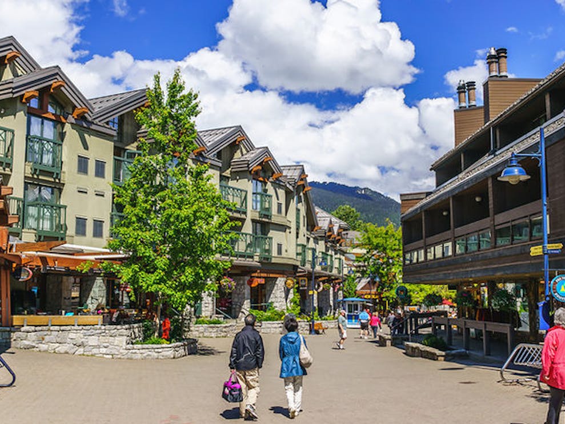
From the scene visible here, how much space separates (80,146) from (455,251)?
17845mm

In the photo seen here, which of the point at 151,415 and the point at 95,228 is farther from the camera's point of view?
the point at 95,228

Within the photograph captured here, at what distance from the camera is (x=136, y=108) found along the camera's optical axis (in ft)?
111

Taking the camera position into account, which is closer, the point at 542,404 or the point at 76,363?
the point at 542,404

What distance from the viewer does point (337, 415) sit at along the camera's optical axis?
1119cm

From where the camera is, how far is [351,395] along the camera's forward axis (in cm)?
1366

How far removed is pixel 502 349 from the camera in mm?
25458

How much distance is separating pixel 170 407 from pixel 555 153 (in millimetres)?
11642

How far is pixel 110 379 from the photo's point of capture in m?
15.5

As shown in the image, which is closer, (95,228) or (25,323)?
(25,323)

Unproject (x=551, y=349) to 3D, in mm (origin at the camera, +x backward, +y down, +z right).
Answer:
(-8995, 1906, 3725)

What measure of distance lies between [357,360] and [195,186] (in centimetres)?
832

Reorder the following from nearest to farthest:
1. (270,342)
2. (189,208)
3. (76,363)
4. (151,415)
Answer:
(151,415), (76,363), (189,208), (270,342)

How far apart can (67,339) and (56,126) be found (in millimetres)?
12588

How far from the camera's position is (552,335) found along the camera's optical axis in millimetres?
9097

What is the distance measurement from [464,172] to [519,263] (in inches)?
420

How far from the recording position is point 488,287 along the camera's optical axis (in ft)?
105

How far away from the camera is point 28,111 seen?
2809 centimetres

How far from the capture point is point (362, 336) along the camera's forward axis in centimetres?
3656

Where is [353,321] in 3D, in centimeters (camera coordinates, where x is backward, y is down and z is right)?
(-4924, 831, 538)

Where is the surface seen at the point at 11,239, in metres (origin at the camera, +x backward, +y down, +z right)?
(-25.87, 1.08, -10.80)

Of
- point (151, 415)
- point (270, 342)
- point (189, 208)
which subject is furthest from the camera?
point (270, 342)

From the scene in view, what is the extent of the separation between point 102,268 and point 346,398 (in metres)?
12.0
